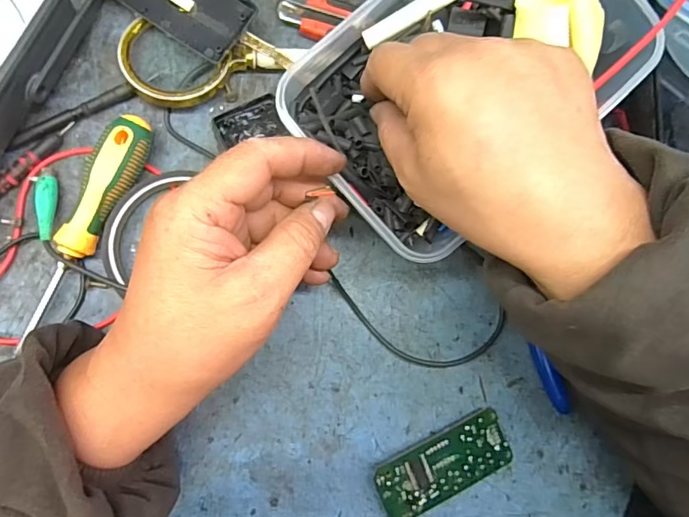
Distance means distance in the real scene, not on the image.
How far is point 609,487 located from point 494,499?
7.8 centimetres

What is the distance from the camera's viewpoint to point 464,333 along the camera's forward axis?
334mm

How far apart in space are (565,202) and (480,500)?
0.686 feet

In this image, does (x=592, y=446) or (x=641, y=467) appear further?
(x=592, y=446)

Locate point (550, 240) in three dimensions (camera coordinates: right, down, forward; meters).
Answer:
(0.086, -0.009, 0.211)

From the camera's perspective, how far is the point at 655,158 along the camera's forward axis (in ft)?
0.721

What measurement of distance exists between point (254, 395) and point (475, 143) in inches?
7.87

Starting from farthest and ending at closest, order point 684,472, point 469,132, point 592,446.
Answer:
point 592,446 → point 684,472 → point 469,132

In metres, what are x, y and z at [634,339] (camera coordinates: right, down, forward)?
(0.117, 0.031, 0.209)

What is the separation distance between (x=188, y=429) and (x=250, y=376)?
0.046 meters

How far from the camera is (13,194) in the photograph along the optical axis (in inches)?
11.44

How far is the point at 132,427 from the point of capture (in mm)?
217

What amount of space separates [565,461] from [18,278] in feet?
1.177

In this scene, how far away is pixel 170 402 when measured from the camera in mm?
220

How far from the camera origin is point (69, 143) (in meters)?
0.297

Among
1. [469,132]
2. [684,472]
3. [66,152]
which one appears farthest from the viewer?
[66,152]

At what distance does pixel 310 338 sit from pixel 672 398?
0.187 m

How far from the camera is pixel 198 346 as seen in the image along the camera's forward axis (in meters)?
0.209

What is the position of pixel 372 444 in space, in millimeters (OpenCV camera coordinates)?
(16, 112, 318)

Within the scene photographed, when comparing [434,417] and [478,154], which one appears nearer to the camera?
[478,154]

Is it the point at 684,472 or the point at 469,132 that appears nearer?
the point at 469,132

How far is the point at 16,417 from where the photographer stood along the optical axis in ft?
0.659

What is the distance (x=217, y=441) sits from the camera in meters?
0.302
